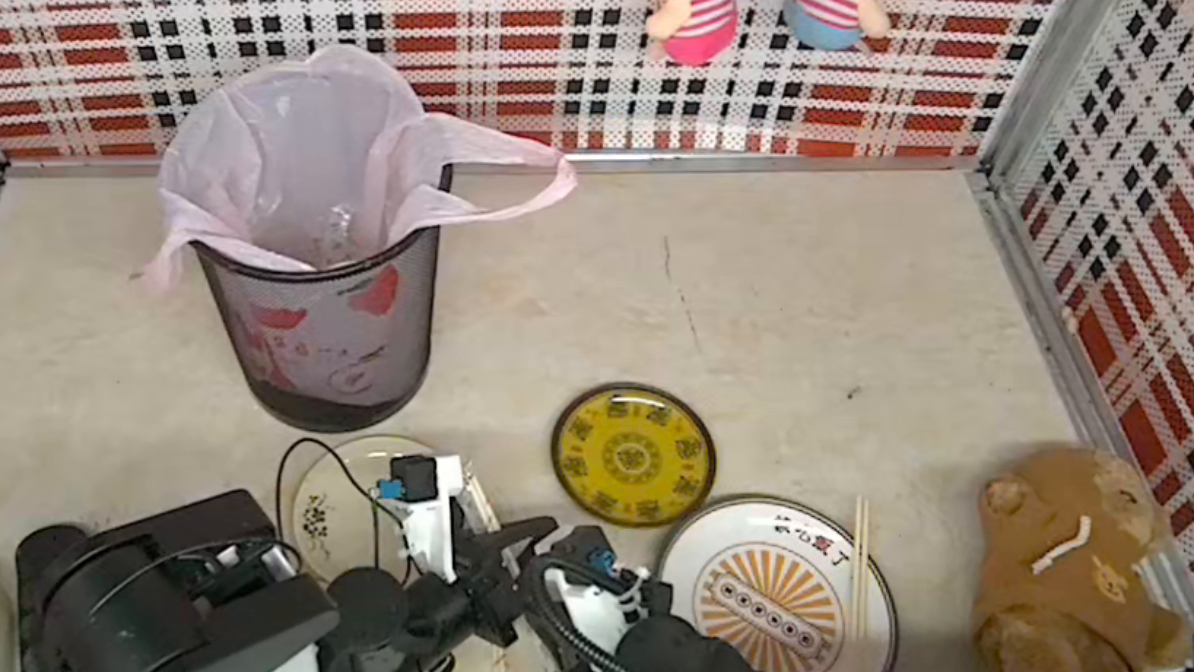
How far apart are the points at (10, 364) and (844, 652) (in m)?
0.820
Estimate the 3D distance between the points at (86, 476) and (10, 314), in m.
0.225
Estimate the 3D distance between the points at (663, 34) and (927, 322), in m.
0.408
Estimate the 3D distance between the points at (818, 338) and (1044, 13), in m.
0.422
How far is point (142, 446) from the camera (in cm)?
99.0
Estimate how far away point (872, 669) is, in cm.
85.0
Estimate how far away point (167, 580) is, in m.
0.533
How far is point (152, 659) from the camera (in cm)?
49.3
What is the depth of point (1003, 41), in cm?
115.9
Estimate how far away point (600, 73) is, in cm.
121.9
